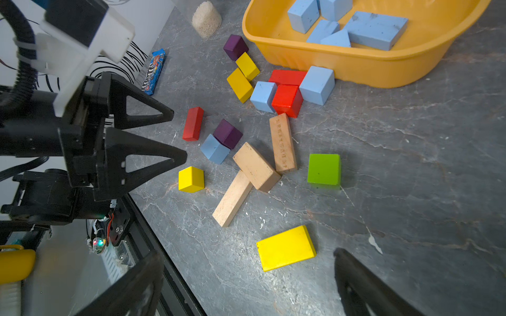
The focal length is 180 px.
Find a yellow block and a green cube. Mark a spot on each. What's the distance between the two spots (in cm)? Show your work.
Yellow block: pixel (287, 248), depth ≈ 19.3 cm
Green cube: pixel (324, 172), depth ≈ 18.1 cm
Offset across the image ≈ 8.5 cm
Depth offset = 19.3 - 18.1 = 1.2 cm
Straight-line distance = √(offset across the image² + depth offset²) = √(8.5² + 1.2²) = 8.6 cm
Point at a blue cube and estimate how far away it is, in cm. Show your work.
Position in the image: (319, 82)
Edge pixels: (304, 77), (331, 91)
Span in pixels = √((331 - 304)² + (91 - 77)²) = 30 px
True span ≈ 3.7 cm
Distance = focal length × true span / span in pixels = 180 × 3.7 / 30 = 22.2 cm
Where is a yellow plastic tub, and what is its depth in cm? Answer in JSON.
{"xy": [440, 19], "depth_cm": 18.9}
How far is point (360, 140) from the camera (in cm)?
20.0
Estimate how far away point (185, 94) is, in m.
0.40
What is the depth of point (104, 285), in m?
0.35
